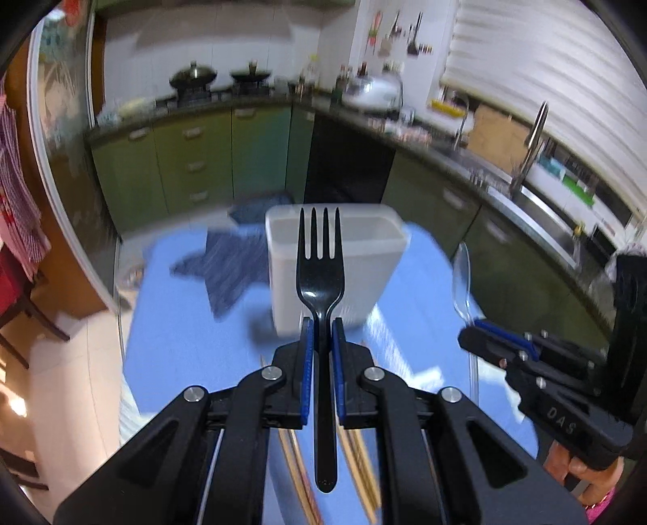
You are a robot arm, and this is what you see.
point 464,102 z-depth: 102.6 centimetres
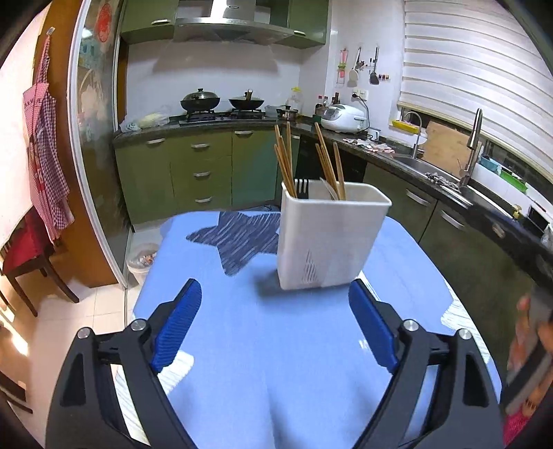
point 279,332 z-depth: 25.8 centimetres
